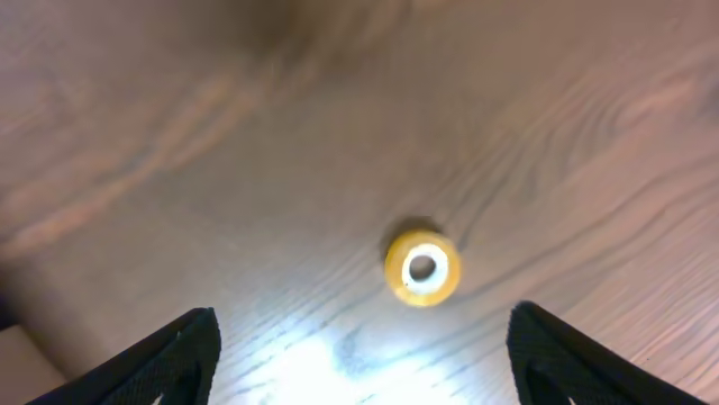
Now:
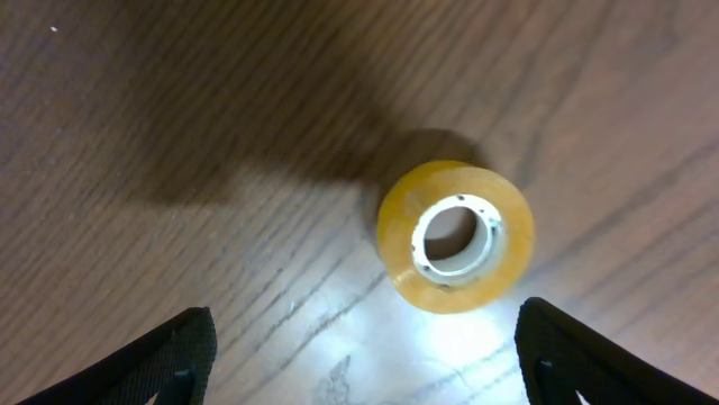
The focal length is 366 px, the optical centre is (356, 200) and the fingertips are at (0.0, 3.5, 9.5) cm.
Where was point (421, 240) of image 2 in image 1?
[407, 269]
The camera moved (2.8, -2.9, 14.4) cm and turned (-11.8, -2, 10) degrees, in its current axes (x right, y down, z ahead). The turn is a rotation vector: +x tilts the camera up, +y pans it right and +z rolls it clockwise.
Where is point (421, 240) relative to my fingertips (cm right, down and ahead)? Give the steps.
Same point in image 1: (407, 269)
Lens distortion: small
Corrected for the turn = (407, 269) rotated by (11.8, 2, -10) degrees = (424, 182)
Parallax in y = 182 − 240 = -58 px
Pixels from centre = 182 − 200 = -18 px
Depth = (focal length × move down − pixels from centre × move ahead) / parallax = (366 × (-2.9) − (-18) × 14.4) / (-58) = (-1061.4 − (-259.2)) / (-58) = -802.2 / (-58) = 13.8 cm
Right of the camera = (x − centre x) × depth / focal length = (421 − 356) × 13.8 / 366 = 2.5 cm
Down from the camera = (y − centre y) × depth / focal length = (240 − 200) × 13.8 / 366 = 1.5 cm
Offset = (right, down, depth) − fingertips = (2.5, 1.5, 13.8) − (0.0, 3.5, 9.5) = (2.5, -2.0, 4.3) cm
Is that point where the fingertips would close? no
